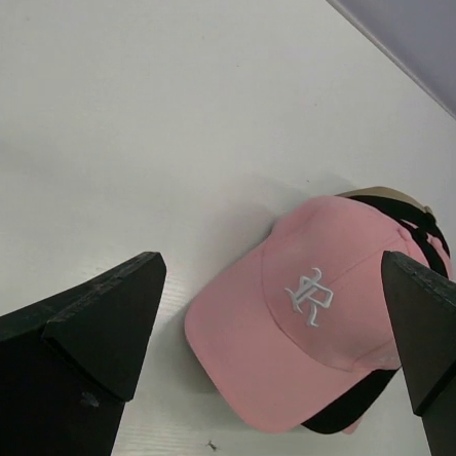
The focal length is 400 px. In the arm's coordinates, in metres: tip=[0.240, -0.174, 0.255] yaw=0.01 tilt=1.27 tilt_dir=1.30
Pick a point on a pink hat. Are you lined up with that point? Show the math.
Pink hat: at (290, 326)
Spot straight below the gripper: (80, 298)
Offset right in the picture ≈ 0.158 m
Offset up in the picture ≈ -0.023 m
Picture right, in the arm's axes = (cos(yaw), sin(yaw)) = (cos(0.01), sin(0.01)) = (1.000, 0.010)
Picture up, in the arm's axes = (-sin(yaw), cos(yaw)) = (-0.010, 1.000)
Move = offset right × picture right + offset up × picture up = 0.158 × (1.000, 0.010) + (-0.023) × (-0.010, 1.000) = (0.158, -0.021) m
Target = tip + move = (0.240, -0.174) + (0.158, -0.021) = (0.398, -0.195) m
Distance to move = √(0.158² + (-0.021)²) = 0.159 m
Lined up (within 0.02 m)? 0.159 ≥ 0.02, so no
